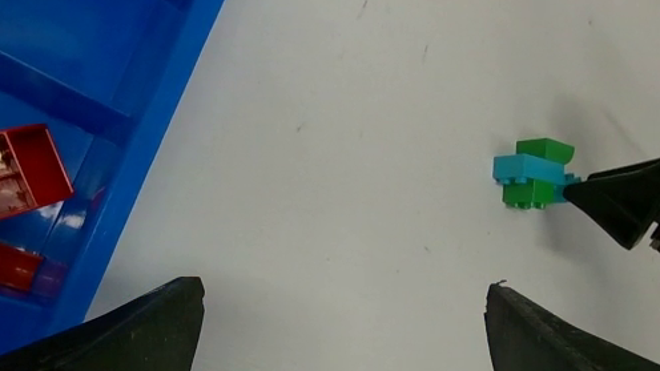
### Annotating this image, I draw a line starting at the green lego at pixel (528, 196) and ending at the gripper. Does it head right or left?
left

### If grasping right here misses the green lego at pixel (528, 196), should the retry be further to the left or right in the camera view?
right

